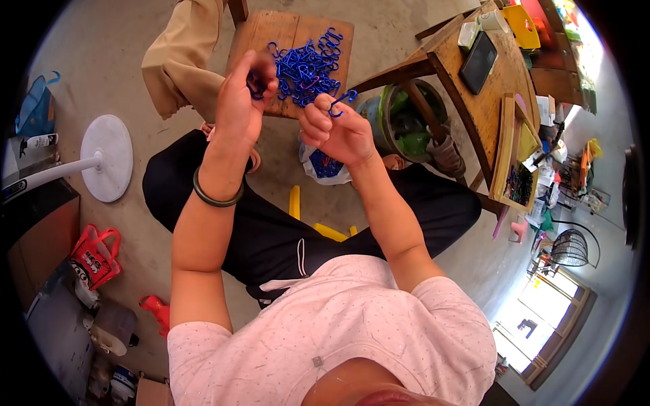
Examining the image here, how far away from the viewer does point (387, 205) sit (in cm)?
34.1

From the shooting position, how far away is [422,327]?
0.193m

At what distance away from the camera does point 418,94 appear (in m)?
0.472

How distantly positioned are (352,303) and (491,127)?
53.5 centimetres

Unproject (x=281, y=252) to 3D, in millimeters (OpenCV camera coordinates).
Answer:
(-81, 109, 406)

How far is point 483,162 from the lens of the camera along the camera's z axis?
0.428 meters

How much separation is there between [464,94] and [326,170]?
1.844 feet

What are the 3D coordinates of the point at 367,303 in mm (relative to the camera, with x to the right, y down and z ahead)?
(55, 125, 222)

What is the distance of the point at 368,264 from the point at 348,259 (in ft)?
0.146

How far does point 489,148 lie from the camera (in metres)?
0.395

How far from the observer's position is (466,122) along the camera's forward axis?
0.381 metres

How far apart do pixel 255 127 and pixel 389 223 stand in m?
0.260

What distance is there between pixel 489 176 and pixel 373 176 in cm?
39.1

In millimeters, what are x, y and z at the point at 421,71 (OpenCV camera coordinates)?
(229, -292, 372)

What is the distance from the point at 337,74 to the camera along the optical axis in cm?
43.8

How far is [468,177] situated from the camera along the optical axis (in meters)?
1.181

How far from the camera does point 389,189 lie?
340 millimetres
